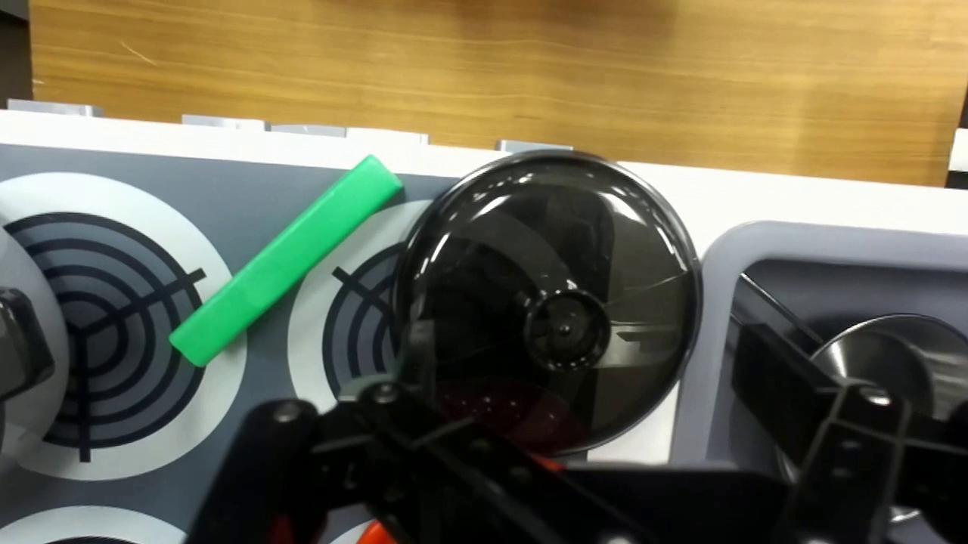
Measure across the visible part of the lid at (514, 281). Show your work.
True size ≈ 11.7 cm
Opposite edges: (410, 236), (685, 356)
Size in pixels = √((685 − 410)² + (356 − 236)²) = 300 px
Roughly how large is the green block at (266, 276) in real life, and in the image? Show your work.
True size ≈ 9.1 cm
Opposite edges: (182, 353), (386, 169)
Size in pixels = √((386 − 182)² + (353 − 169)²) = 275 px
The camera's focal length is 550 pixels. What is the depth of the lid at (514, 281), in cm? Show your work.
Distance from the camera = focal length × true size ÷ size in pixels = 550 × 11.7 ÷ 300 = 21.4 cm
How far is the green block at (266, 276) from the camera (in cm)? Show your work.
Distance from the camera = focal length × true size ÷ size in pixels = 550 × 9.1 ÷ 275 = 18.2 cm
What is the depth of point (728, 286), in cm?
22.3
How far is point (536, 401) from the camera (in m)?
0.215
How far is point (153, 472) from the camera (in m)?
0.221
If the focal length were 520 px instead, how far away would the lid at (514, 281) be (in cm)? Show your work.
Distance from the camera = focal length × true size ÷ size in pixels = 520 × 11.7 ÷ 300 = 20.3 cm
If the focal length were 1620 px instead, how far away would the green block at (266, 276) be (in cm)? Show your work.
Distance from the camera = focal length × true size ÷ size in pixels = 1620 × 9.1 ÷ 275 = 53.6 cm
